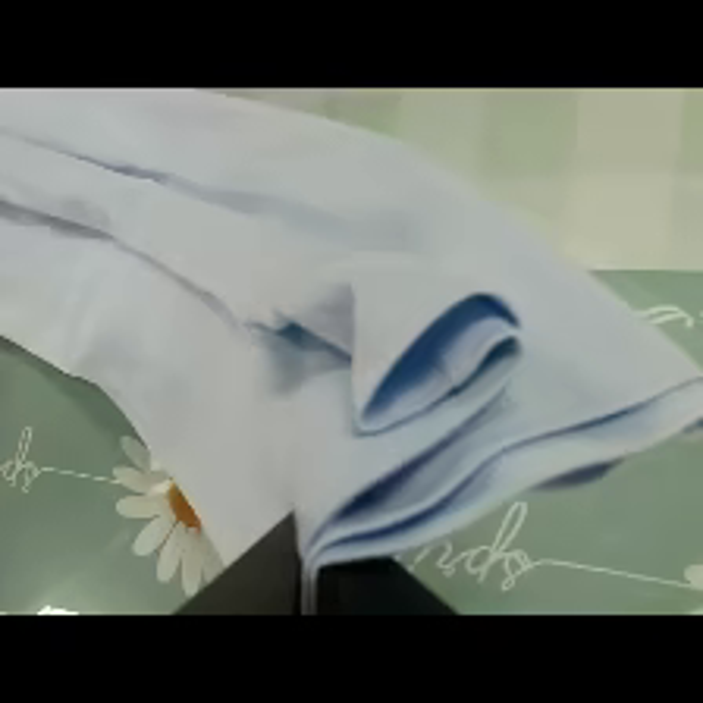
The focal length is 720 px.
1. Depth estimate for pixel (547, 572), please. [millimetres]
312mm
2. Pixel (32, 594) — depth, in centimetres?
35.0cm
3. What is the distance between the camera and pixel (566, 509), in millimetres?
314mm
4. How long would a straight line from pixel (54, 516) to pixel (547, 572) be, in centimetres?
23.0cm
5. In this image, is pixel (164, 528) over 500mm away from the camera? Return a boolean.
False
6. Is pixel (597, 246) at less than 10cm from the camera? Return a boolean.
False
